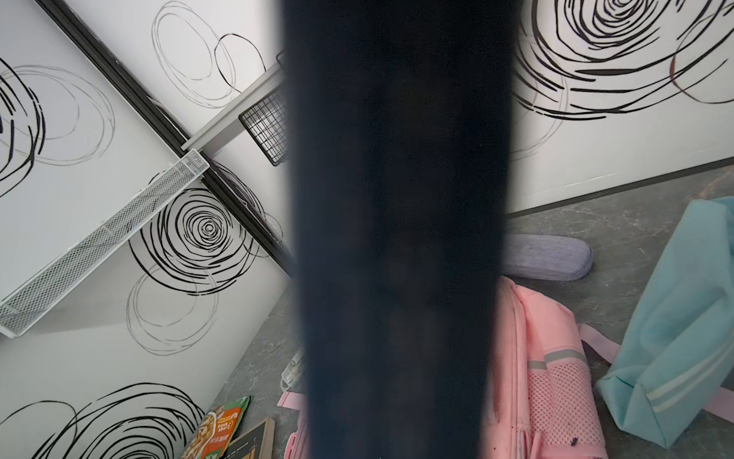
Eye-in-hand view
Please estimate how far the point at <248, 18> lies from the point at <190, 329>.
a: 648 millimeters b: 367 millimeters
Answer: a
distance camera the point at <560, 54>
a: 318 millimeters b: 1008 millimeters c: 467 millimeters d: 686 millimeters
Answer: c
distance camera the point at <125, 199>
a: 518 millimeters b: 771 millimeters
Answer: b
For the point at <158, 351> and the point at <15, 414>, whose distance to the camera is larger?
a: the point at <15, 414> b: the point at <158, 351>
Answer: b
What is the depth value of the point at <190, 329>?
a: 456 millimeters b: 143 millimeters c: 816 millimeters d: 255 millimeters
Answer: c
